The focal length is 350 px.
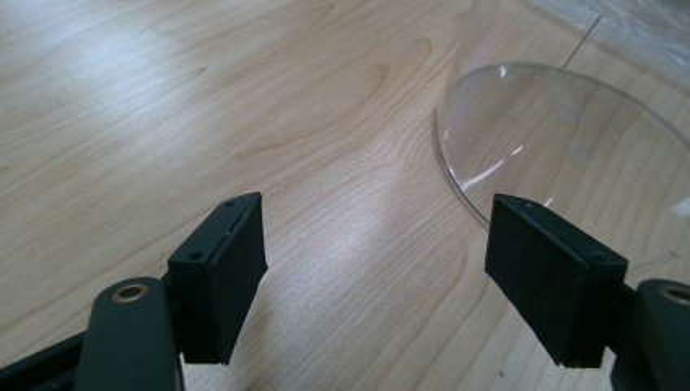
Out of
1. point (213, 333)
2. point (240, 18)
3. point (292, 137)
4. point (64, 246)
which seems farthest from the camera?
point (240, 18)

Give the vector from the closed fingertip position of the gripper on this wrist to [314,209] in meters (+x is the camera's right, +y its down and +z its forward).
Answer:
(-0.022, -0.002, 0.027)

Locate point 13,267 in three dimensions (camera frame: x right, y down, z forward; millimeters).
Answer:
(-109, 24, 115)

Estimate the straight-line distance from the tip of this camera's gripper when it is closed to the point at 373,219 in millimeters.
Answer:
27

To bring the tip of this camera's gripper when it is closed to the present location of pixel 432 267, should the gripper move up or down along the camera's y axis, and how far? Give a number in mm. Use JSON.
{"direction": "down", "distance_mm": 19}

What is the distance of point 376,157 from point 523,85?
4.21 inches

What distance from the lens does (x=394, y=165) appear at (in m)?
0.157

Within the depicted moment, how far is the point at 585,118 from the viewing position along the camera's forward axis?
19.0 cm

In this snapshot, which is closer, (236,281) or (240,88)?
(236,281)

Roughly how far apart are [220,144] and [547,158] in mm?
153

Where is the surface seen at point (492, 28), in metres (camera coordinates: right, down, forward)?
(0.097, -0.111, 0.232)

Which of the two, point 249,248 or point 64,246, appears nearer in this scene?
point 249,248

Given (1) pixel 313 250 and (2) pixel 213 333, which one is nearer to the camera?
(2) pixel 213 333

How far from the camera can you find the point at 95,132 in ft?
0.491

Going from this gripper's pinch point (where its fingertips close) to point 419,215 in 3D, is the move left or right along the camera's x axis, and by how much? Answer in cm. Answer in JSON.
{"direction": "right", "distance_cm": 2.0}

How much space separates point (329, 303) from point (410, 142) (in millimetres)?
85

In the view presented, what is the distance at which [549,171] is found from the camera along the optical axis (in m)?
0.165

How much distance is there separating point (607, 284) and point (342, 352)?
0.076 metres

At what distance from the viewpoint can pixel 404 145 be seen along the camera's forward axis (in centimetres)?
16.4

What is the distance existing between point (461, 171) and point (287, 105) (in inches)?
3.46

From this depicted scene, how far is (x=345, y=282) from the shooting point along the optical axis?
12.5 cm

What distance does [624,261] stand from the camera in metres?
0.065

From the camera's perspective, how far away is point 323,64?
0.192 metres

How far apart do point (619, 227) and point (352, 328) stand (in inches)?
4.92

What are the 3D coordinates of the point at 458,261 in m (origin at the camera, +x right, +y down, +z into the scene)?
(0.043, 0.025, 0.134)

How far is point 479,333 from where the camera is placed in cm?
12.0

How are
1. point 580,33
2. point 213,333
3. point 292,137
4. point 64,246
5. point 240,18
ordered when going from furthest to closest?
point 580,33, point 240,18, point 292,137, point 64,246, point 213,333
